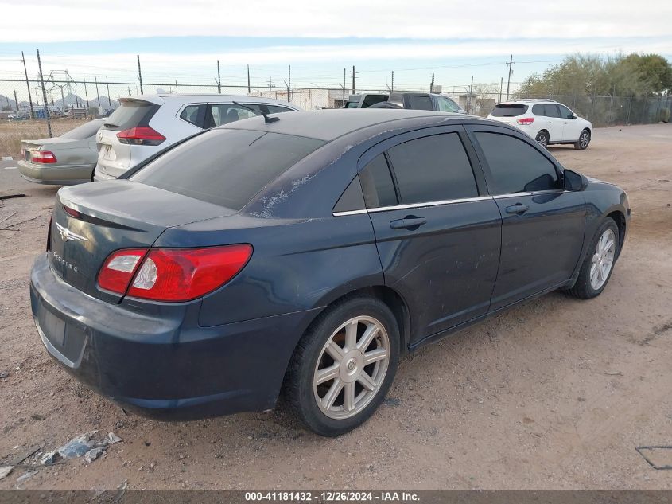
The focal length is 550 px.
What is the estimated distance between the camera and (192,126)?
7.32 m

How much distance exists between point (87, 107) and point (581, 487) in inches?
1199

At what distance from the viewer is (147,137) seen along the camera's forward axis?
6.89 m

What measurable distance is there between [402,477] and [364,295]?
88 centimetres

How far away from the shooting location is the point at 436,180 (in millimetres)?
3248

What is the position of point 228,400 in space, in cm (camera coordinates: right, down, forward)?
(-48, 66, 244)

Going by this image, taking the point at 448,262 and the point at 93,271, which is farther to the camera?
the point at 448,262

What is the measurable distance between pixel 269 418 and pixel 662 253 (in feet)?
17.1

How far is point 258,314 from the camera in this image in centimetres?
238

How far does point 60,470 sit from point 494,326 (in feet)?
10.0

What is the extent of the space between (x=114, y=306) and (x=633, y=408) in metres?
2.87

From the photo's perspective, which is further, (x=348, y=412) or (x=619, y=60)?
(x=619, y=60)

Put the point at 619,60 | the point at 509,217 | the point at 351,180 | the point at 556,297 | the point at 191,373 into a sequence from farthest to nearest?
the point at 619,60
the point at 556,297
the point at 509,217
the point at 351,180
the point at 191,373

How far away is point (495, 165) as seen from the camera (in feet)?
12.0

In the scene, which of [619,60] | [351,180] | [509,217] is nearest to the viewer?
[351,180]

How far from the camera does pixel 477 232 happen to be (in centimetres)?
334

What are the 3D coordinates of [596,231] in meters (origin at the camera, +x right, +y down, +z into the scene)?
(2.15, -0.17, 4.53)

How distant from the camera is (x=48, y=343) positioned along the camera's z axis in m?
2.71

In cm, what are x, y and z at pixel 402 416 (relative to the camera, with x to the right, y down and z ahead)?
(38, 92, 308)

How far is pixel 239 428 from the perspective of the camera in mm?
2936

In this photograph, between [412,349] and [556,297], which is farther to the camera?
[556,297]

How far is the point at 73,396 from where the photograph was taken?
124 inches

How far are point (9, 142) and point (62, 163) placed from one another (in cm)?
915
